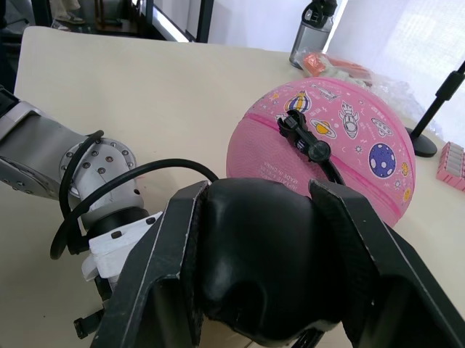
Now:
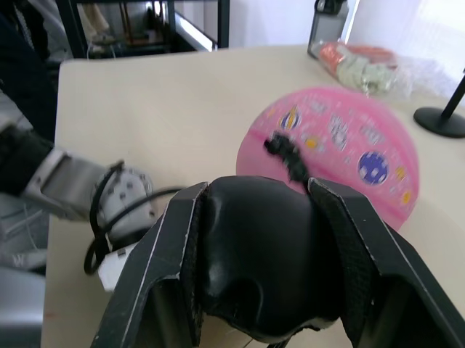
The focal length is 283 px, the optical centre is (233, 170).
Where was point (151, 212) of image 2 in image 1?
[136, 191]
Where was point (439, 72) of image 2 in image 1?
[410, 94]
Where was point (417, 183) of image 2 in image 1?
[414, 183]
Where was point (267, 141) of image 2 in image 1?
[280, 118]
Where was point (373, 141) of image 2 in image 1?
[382, 134]
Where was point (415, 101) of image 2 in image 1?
hidden
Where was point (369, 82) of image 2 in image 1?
hidden
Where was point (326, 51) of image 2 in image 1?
[310, 59]
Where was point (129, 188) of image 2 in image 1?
[109, 162]
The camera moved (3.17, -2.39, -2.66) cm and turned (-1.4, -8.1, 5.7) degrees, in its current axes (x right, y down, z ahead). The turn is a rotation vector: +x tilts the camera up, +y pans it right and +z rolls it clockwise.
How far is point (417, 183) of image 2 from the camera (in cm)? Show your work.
Same point in image 1: (414, 183)
Lens distortion: small
Corrected for the turn = (414, 183) rotated by (1.4, 8.1, -5.7) degrees = (476, 155)
Parallax in x = 476 - 417 = 59 px
Pixels from centre = 476 - 233 = 243 px
Depth = (focal length * move right - pixels from centre * move ahead) / parallax = (283 * 3.17 - 243 * (-2.66)) / 59 = (897.11 - (-646.38)) / 59 = 1543.49 / 59 = 26.2 cm
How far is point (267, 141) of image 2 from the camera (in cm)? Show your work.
Same point in image 1: (280, 118)
Lens distortion: small
Corrected for the turn = (280, 118) rotated by (1.4, 8.1, -5.7) degrees = (317, 102)
Parallax in x = 317 - 267 = 50 px
Pixels from centre = 317 - 233 = 84 px
Depth = (focal length * move right - pixels from centre * move ahead) / parallax = (283 * 3.17 - 84 * (-2.66)) / 50 = (897.11 - (-223.44)) / 50 = 1120.55 / 50 = 22.4 cm
